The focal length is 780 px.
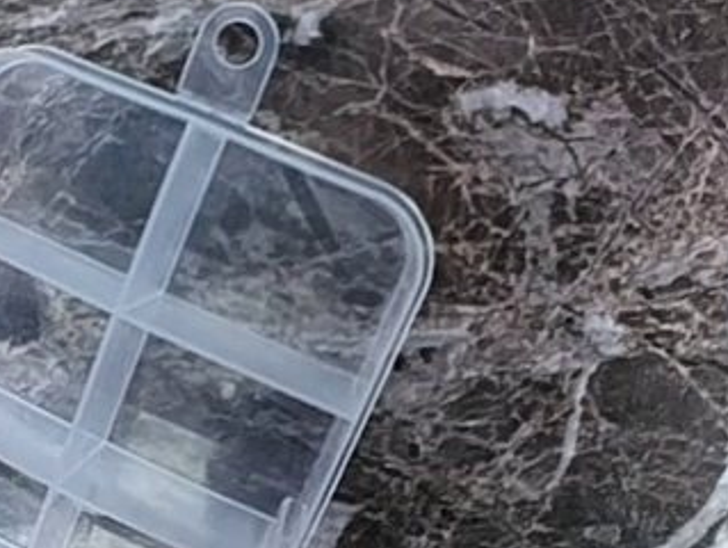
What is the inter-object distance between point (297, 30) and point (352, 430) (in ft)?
0.19

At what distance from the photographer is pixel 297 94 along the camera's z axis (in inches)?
4.20

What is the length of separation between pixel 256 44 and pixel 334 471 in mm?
62

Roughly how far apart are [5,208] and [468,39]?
7.2cm

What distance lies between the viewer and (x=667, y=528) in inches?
4.43

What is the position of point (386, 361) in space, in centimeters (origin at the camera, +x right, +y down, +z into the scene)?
(0.3, 1.2, 11.0)

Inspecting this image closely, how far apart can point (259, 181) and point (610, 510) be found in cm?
7.2

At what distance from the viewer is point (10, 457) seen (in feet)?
0.37

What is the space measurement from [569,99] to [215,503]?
7.8 centimetres

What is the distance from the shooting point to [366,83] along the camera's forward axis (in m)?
0.11

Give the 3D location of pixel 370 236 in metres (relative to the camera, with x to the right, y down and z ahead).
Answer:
(0.001, -0.005, 0.109)

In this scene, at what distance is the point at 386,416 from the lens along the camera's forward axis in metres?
0.11

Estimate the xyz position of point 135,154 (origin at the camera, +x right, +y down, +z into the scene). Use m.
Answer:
(-0.033, -0.017, 0.108)

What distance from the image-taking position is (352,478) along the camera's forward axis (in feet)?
0.37

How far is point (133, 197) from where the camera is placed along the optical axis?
0.11 meters

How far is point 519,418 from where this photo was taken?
111 millimetres

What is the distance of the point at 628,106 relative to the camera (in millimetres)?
106
